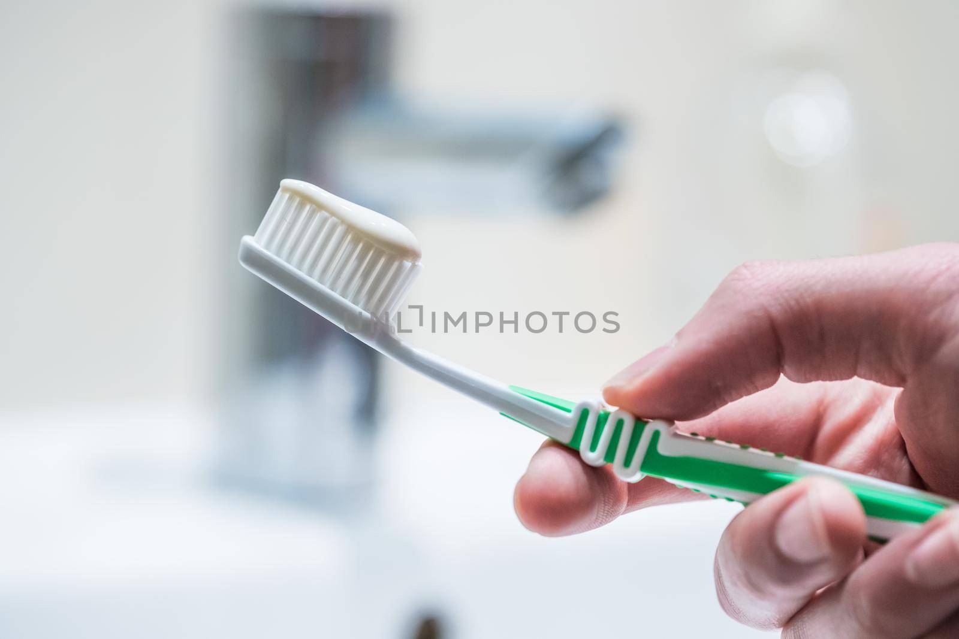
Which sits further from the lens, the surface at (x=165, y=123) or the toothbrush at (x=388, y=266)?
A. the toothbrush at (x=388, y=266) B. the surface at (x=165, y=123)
B
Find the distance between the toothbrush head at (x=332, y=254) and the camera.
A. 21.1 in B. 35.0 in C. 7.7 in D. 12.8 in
C
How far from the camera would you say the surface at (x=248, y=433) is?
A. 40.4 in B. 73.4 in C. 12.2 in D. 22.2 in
C
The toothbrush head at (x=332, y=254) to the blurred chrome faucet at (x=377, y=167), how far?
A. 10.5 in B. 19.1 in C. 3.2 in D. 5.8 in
C
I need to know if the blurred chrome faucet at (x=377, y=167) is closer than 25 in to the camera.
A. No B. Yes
B
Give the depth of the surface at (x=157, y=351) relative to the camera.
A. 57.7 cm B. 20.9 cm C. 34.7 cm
C
